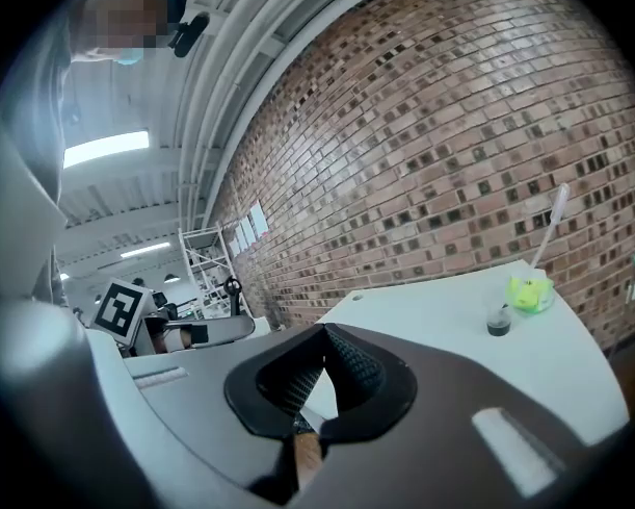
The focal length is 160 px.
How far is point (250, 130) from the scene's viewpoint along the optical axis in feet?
3.78

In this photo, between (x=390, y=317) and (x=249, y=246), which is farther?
(x=249, y=246)

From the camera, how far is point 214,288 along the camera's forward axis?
2.16m

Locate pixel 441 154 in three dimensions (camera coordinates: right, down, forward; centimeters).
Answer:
(45.3, -36.4, 41.4)

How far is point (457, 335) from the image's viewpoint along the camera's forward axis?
255mm

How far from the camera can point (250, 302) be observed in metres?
2.14

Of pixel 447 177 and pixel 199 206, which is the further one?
pixel 199 206

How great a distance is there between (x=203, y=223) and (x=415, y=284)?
418.4 centimetres

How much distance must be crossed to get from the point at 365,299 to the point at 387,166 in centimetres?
59.3

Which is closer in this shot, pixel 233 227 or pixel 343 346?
pixel 343 346

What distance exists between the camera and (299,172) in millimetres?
898

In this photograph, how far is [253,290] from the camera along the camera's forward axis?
194.3 centimetres

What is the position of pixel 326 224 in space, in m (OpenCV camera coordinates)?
(0.052, -0.170, 0.868)

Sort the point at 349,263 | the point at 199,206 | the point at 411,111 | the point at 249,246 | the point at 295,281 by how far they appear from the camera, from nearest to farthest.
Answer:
1. the point at 411,111
2. the point at 349,263
3. the point at 295,281
4. the point at 249,246
5. the point at 199,206

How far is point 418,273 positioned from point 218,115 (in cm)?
196.1

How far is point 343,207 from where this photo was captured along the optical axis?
2.514 ft

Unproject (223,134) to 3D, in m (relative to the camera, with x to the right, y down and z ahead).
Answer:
(-1.319, -1.629, 1.655)

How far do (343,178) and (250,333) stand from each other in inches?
29.47

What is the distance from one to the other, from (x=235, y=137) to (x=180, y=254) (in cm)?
322.7

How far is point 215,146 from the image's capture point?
1.79 metres

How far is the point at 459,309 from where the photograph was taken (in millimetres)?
322

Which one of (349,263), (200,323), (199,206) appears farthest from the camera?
(199,206)

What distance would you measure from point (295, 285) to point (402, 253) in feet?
2.81
